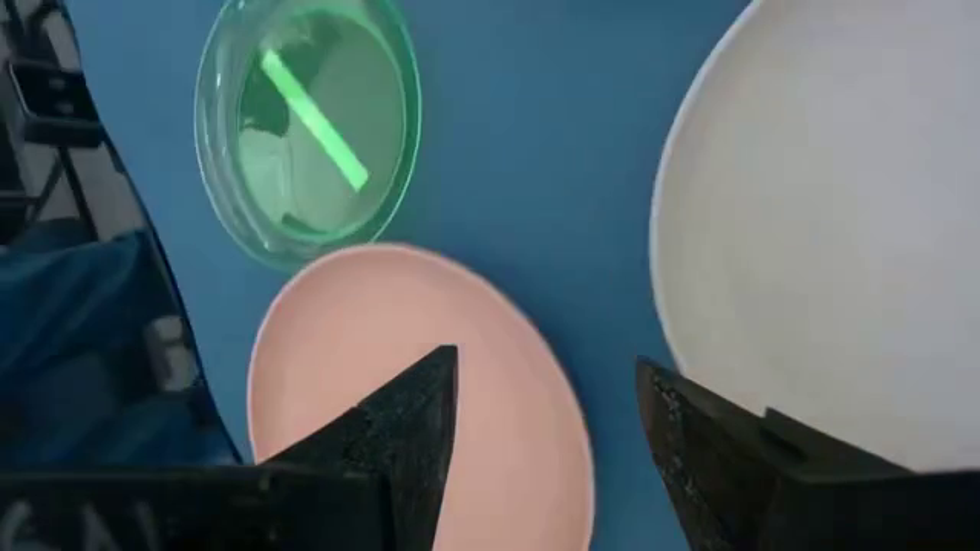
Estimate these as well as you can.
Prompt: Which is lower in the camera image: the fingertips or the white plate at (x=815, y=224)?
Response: the fingertips

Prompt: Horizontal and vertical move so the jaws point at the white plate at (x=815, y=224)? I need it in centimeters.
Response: right: 10.1 / up: 1.4

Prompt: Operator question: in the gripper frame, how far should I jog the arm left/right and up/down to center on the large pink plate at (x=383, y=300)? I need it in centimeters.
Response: left: 6.9 / down: 4.8

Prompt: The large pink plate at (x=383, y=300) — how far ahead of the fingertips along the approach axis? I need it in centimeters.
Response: 14.9

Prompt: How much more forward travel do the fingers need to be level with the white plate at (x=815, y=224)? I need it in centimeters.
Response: 7.1

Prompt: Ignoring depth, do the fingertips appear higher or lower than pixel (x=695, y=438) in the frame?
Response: higher

